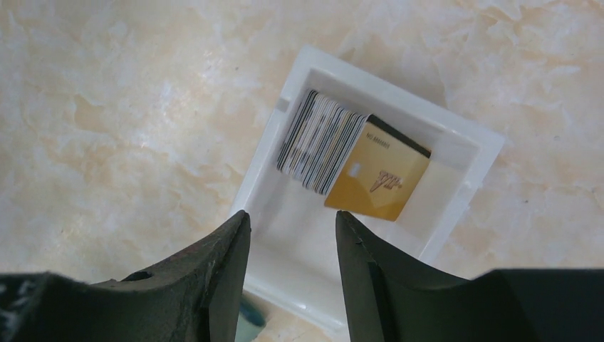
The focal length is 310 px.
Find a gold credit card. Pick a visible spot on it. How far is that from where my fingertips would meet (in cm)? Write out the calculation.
Where the fingertips would meet: pixel (294, 215), depth ≈ 14.9 cm
Gold credit card: pixel (387, 163), depth ≈ 19.4 cm
Ahead = object depth - fingertip depth = 19.4 - 14.9 = 4.5 cm
Right of the fingertips ≈ 5.7 cm
Down from the fingertips ≈ -2.6 cm
Total distance = √(ahead² + right² + down²) = √(4.5² + 5.7² + (-2.6)²) = 7.7 cm
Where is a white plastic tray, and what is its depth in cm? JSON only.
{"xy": [292, 277], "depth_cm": 25.0}
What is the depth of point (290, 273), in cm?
25.5
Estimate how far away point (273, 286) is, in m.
0.23
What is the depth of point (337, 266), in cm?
26.5
